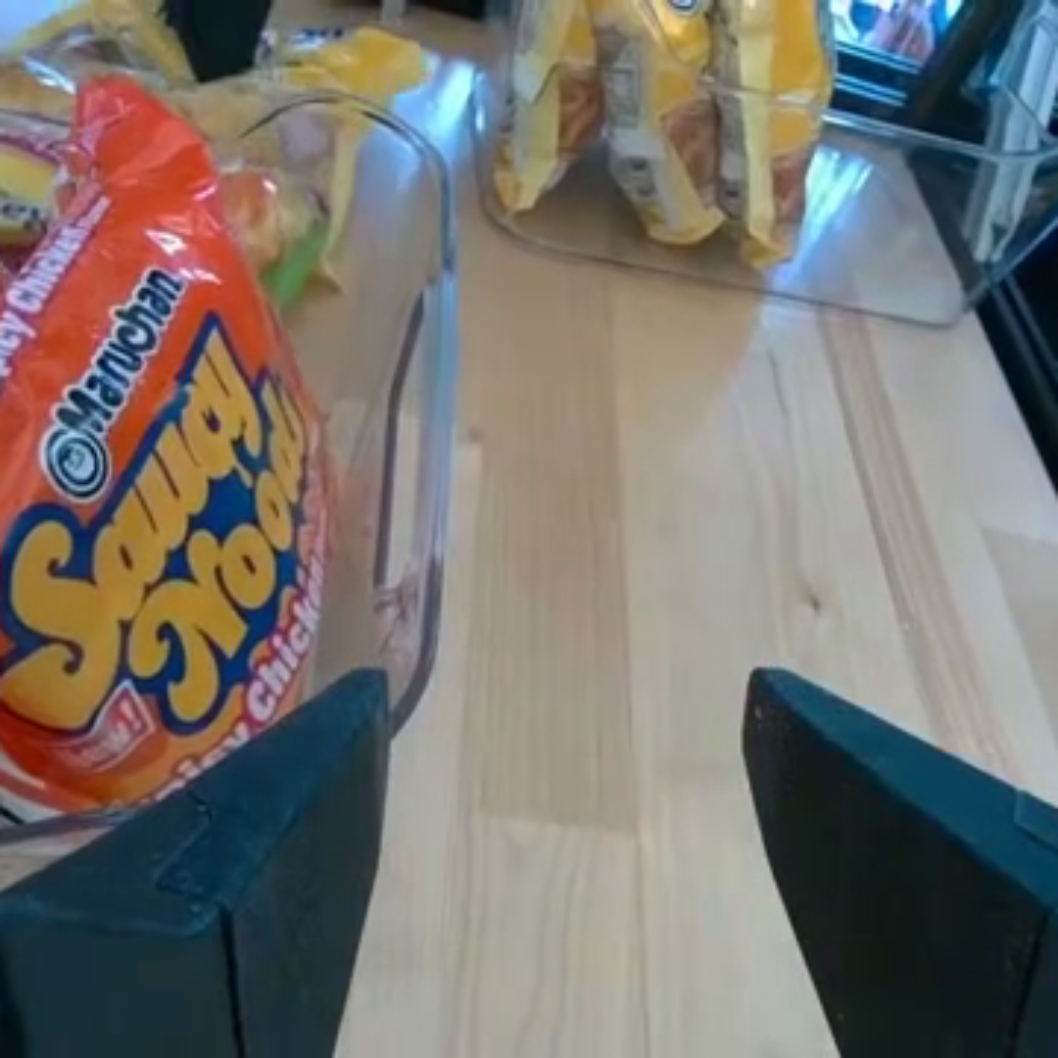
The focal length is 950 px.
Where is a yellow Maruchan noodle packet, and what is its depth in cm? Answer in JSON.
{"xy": [771, 74], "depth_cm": 35.4}
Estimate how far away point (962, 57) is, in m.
0.494
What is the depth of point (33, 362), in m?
0.148
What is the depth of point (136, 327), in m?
0.162
